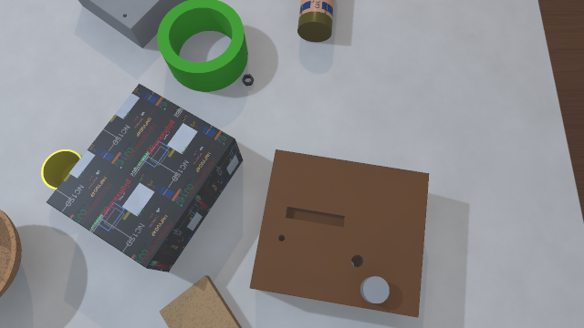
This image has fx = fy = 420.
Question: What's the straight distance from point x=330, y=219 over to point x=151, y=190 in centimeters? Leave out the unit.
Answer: 18.3

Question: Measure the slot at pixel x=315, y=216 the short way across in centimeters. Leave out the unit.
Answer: 1.1

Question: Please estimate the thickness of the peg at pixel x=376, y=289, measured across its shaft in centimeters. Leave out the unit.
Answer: 2.4

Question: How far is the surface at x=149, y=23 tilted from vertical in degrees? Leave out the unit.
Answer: 0

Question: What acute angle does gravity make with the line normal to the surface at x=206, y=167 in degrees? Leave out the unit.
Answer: 0

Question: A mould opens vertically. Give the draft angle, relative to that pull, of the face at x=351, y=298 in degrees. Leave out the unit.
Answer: 90

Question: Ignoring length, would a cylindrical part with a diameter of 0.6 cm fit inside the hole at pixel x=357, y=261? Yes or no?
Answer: Yes.

